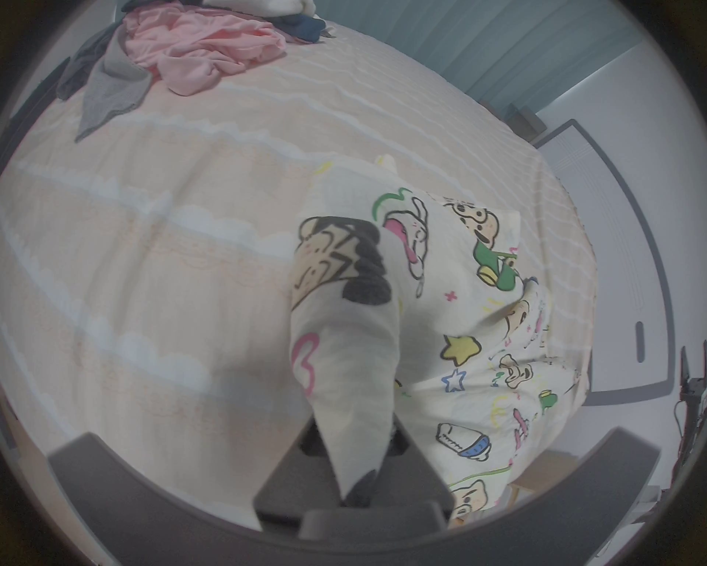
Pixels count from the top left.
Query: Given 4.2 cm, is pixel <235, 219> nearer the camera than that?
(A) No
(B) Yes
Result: A
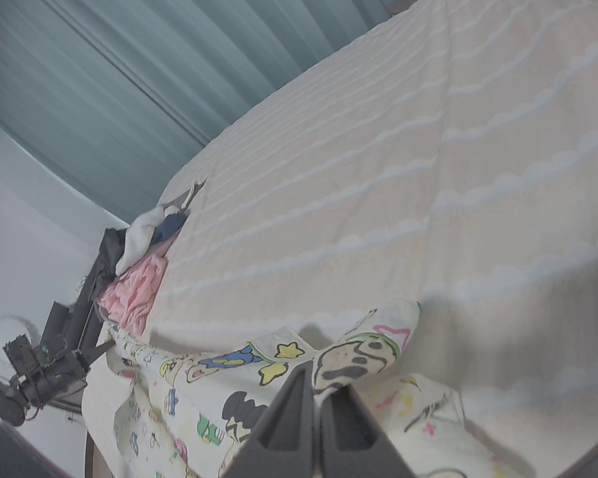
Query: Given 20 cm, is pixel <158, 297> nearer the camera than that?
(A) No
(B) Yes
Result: A
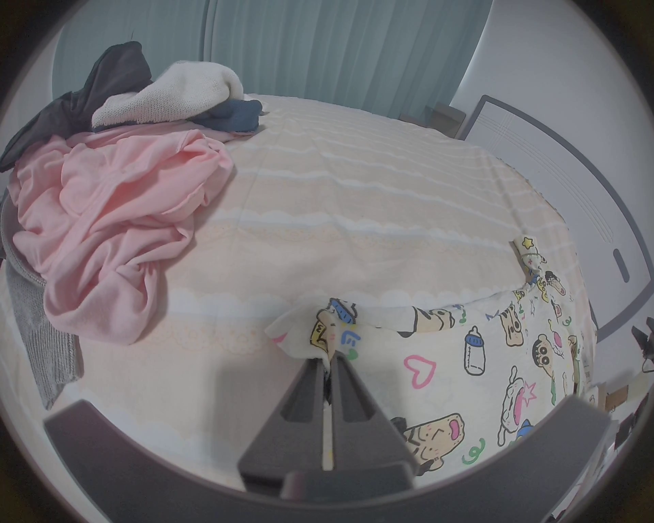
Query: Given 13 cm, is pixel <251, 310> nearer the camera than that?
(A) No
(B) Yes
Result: B
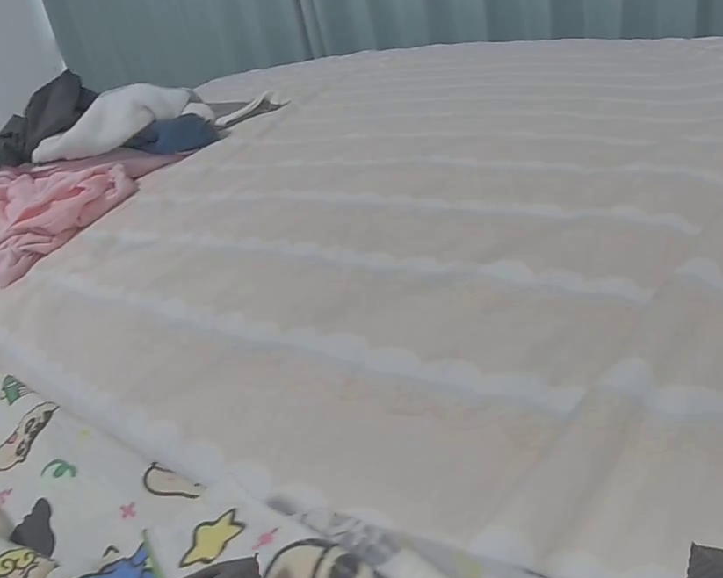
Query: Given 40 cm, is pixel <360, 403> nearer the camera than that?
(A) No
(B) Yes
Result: B
